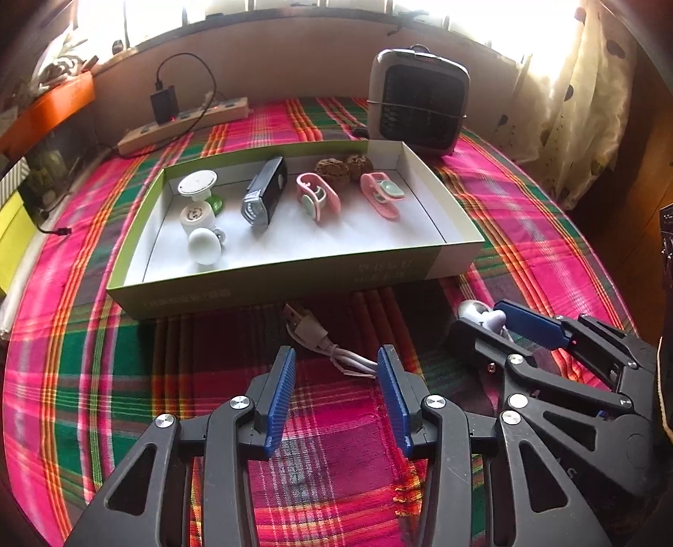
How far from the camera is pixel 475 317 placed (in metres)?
0.13

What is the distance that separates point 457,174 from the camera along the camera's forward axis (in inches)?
10.34

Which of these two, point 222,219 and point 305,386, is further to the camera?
point 222,219

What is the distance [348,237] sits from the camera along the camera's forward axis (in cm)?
18.9

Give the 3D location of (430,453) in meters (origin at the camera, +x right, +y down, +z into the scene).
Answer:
(0.029, 0.052, 0.065)

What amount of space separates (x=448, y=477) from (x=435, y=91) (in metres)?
0.32

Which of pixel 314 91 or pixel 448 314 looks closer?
pixel 448 314

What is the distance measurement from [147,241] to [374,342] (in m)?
0.18

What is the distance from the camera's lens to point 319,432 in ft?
0.38

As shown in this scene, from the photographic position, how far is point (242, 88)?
390mm

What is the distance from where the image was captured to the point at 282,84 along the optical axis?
0.41m

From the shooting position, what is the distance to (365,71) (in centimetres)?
40.8

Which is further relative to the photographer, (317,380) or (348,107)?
(348,107)

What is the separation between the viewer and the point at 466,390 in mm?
129

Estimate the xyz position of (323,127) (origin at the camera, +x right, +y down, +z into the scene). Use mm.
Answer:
(-17, -224, 318)

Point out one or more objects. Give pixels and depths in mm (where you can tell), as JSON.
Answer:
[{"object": "black bike light", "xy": [264, 192], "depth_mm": 175}, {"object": "grey fan heater", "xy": [418, 103], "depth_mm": 228}, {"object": "shallow green-and-white box", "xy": [294, 274], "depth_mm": 134}, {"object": "black charger", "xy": [165, 106], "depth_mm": 292}, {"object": "white USB cable", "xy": [319, 341]}]

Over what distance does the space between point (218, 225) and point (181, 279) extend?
0.09 m

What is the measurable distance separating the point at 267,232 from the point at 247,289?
0.07 metres
